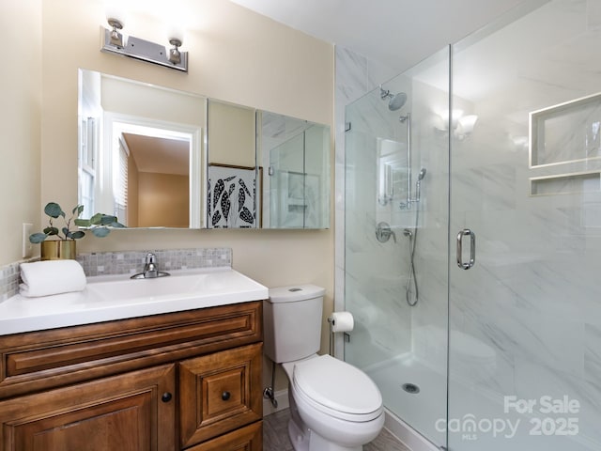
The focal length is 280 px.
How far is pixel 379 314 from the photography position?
2059 millimetres

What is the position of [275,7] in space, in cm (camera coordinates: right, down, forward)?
(-15, -128, 165)

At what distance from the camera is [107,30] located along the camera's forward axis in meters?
1.28

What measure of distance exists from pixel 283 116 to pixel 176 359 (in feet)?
4.69

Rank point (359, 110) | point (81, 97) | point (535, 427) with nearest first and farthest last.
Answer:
point (81, 97), point (535, 427), point (359, 110)

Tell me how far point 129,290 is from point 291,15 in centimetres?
178

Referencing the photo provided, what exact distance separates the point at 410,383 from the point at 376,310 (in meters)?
0.50

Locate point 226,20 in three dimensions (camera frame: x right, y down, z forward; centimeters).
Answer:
(-42, -116, 159)

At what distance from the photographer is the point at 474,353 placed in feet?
5.73

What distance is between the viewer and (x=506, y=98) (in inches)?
65.9

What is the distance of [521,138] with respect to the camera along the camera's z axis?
5.25ft

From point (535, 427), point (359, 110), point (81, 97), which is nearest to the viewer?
point (81, 97)

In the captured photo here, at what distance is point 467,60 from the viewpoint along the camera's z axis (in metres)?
1.66

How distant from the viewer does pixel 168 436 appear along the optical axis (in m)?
0.90

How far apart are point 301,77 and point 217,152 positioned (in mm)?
811

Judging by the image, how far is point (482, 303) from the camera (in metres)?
1.79

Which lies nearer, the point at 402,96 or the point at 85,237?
the point at 85,237

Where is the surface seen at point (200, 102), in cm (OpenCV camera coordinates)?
(-53, -65, 149)

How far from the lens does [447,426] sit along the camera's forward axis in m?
1.46

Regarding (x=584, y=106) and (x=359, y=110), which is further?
(x=359, y=110)

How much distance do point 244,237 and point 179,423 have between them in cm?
93

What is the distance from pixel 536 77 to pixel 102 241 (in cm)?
242

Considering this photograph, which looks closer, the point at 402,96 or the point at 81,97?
the point at 81,97
